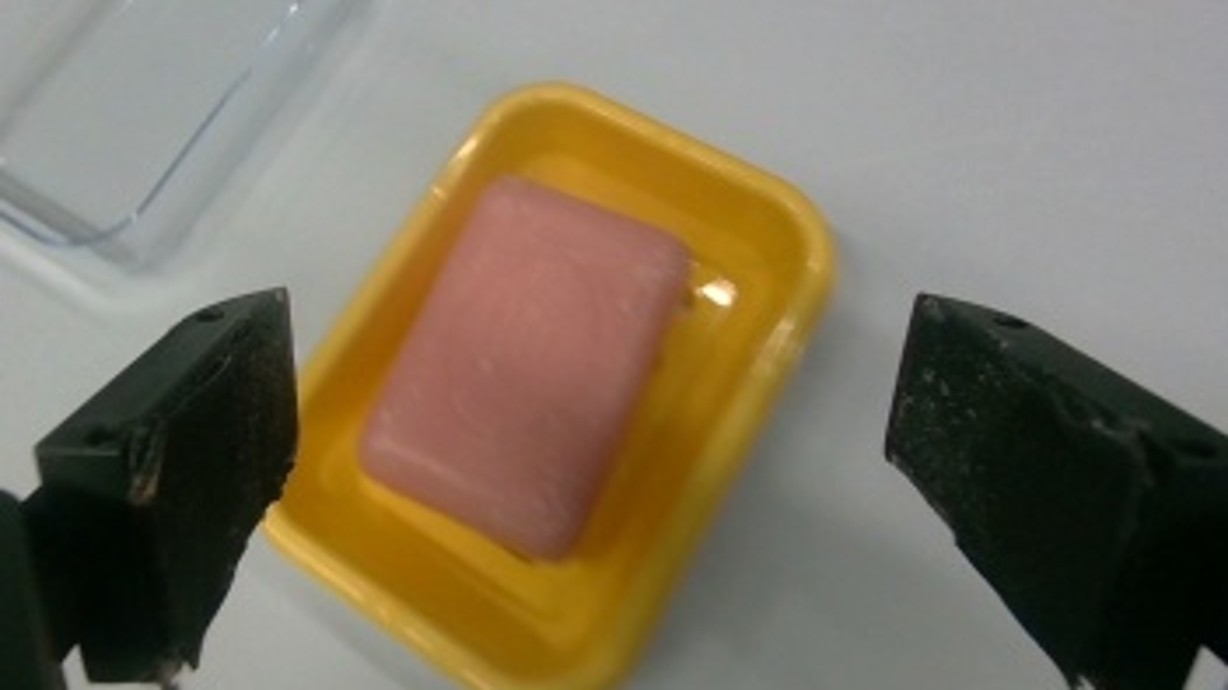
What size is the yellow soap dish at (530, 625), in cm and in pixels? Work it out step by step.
True size ≈ 12.7 cm
Opposite edges: (402, 637), (678, 133)
Size in pixels = sqrt((678 - 402)^2 + (637 - 133)^2) = 575 px
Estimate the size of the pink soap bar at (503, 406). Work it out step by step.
True size ≈ 7.3 cm
Opposite edges: (456, 516), (591, 208)
Size in pixels = sqrt((591 - 456)^2 + (516 - 208)^2) = 336 px
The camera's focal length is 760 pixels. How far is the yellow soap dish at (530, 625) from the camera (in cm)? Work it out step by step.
Depth = focal length * true size / size in pixels = 760 * 12.7 / 575 = 16.8 cm
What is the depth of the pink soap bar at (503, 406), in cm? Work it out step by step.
Depth = focal length * true size / size in pixels = 760 * 7.3 / 336 = 16.5 cm
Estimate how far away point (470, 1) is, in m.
0.246
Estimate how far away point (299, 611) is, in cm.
18.9
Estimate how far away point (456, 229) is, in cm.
18.9
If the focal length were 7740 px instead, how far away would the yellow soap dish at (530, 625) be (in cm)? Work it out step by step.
Depth = focal length * true size / size in pixels = 7740 * 12.7 / 575 = 171.0 cm
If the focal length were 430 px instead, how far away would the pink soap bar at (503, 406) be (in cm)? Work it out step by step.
Depth = focal length * true size / size in pixels = 430 * 7.3 / 336 = 9.3 cm
